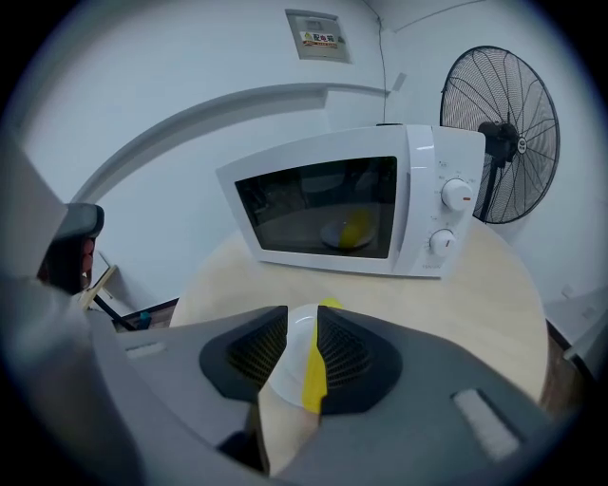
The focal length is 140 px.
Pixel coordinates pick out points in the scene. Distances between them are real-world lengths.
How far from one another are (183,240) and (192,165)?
2.037ft

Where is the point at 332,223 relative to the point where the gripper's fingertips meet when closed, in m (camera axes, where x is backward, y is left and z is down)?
(-0.133, -0.053, -0.078)

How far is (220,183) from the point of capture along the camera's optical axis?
0.264 metres

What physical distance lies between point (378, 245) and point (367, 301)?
0.330 ft

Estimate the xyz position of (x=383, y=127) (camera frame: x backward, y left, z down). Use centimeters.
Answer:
(-13.0, -9.1, -12.9)

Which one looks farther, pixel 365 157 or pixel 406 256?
pixel 406 256

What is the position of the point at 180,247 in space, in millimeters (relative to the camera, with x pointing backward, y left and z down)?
(-1020, 1090, 77)

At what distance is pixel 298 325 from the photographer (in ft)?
0.704

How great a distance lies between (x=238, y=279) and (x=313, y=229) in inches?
9.42

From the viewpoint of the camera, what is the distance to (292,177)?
21.1cm

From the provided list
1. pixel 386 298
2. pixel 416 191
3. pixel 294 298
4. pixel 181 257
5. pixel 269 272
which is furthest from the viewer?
pixel 181 257

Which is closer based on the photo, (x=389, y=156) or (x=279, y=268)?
(x=389, y=156)

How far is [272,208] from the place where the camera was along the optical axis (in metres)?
0.262

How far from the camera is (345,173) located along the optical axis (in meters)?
0.182

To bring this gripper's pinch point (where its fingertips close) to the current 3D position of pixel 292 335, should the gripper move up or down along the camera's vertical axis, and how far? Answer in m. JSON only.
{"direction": "down", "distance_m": 0.100}

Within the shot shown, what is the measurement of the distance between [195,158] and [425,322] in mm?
1362

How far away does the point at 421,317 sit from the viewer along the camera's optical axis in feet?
0.582

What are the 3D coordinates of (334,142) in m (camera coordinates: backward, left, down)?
(-0.160, -0.038, -0.121)

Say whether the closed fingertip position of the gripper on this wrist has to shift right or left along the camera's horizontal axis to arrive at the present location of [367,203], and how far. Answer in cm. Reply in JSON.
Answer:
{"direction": "right", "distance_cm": 9.8}

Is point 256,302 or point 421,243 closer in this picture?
point 421,243

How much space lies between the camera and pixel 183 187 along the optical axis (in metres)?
0.853

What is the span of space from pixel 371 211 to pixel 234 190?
0.255 meters

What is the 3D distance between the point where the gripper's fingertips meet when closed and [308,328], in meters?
0.137

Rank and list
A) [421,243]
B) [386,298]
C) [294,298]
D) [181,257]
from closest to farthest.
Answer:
[421,243]
[386,298]
[294,298]
[181,257]

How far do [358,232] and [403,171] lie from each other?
11.4 cm

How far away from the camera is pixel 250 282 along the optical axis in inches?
12.95

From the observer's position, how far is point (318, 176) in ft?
0.644
